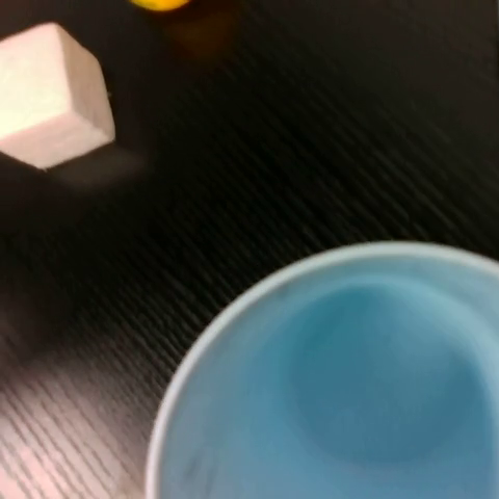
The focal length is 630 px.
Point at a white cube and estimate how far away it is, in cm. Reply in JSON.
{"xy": [52, 99], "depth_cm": 23.3}
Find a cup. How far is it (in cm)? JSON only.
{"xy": [364, 386], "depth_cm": 19.0}
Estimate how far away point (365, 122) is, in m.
0.227
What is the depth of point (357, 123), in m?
0.228
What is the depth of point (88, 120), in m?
0.235
